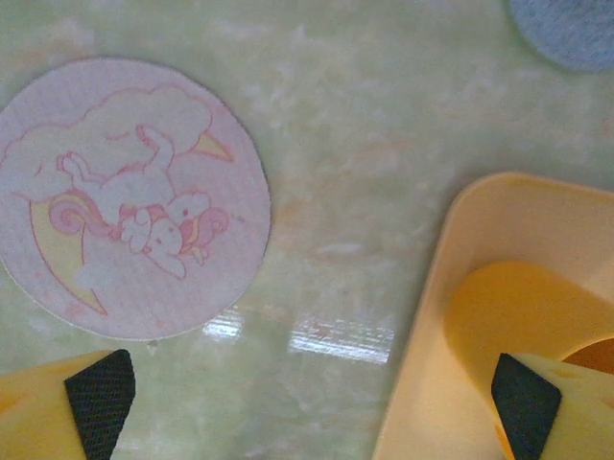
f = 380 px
How far off is the grey-blue coaster at (570, 31) from the fingertips in each gripper direction? Answer in cm. Roughly is fine.
=> 14 right, 7 up, 17 forward
If the gripper were to line up with the pinkish-white coaster at (135, 203), would it shift left or right?
=> left
tcp to the pinkish-white coaster at (135, 203) along the approach axis, how far
Answer in cm. Roughly is fine.
=> 14
